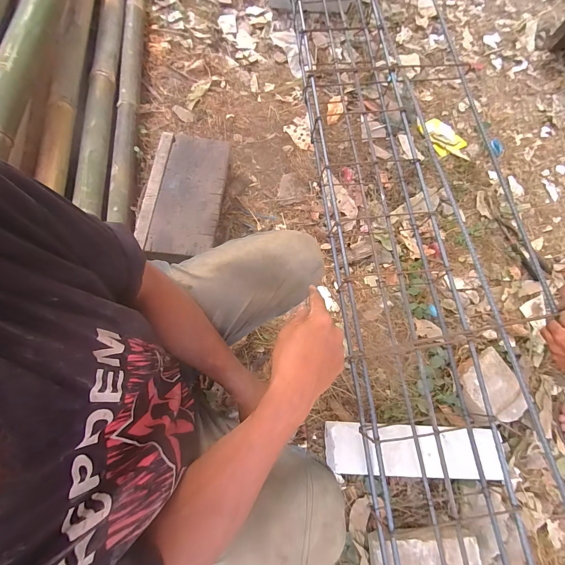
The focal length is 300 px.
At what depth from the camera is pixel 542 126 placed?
3.410 feet

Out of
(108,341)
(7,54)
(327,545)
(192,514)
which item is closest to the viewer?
(108,341)

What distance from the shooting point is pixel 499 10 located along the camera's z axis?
46.65 inches

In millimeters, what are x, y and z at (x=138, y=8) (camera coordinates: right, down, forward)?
(-480, -914, 1003)

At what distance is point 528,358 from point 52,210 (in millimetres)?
1051

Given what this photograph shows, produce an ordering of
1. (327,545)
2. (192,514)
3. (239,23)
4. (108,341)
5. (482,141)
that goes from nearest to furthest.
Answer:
(108,341), (192,514), (327,545), (482,141), (239,23)

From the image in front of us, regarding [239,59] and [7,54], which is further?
[239,59]

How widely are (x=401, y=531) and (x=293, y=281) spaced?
1.909 feet

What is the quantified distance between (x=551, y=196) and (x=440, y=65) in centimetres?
60.4

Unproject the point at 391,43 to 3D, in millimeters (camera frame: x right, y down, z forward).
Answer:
(400, -874, 1102)

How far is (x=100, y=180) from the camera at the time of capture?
77.3 centimetres

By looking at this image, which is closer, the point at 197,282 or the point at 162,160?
the point at 197,282

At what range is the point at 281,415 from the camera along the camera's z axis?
1.072 feet

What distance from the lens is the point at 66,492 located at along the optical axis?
0.679 feet

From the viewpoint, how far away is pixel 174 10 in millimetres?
1085

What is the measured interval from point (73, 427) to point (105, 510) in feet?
0.228

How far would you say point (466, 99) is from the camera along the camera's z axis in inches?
41.87

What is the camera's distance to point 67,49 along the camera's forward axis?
78.6 centimetres

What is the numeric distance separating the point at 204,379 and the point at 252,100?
885 mm

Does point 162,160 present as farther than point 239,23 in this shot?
No

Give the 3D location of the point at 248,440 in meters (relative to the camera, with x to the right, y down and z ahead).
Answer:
(-0.036, 0.166, 0.317)

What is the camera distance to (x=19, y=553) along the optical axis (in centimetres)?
17.4

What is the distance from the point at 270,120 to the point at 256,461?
0.987m
